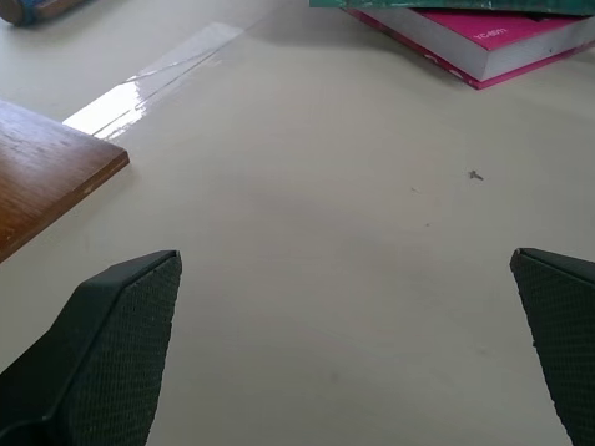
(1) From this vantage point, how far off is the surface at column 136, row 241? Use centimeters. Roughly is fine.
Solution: 20 centimeters from the camera.
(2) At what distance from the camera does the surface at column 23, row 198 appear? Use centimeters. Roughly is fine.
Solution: Around 22 centimeters.
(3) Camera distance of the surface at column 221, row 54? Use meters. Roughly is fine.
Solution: It's about 0.32 meters away.
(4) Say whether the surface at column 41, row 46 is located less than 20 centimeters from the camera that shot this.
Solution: No
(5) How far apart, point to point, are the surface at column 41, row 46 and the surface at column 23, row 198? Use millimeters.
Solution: Roughly 163 millimeters in a straight line.
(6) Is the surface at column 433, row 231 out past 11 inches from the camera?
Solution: No
